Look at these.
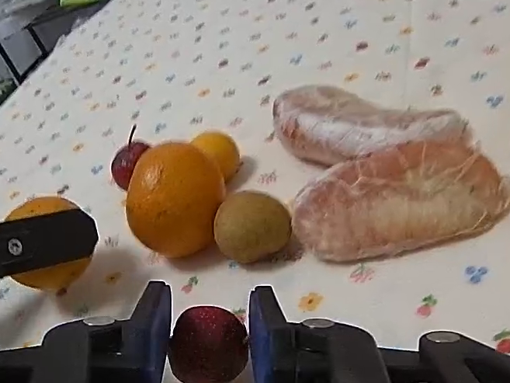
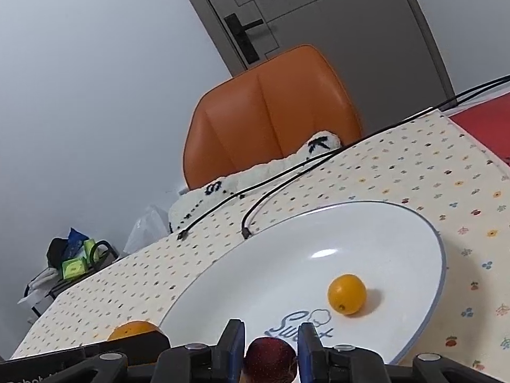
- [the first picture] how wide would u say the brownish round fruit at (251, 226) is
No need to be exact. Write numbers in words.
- One inch.
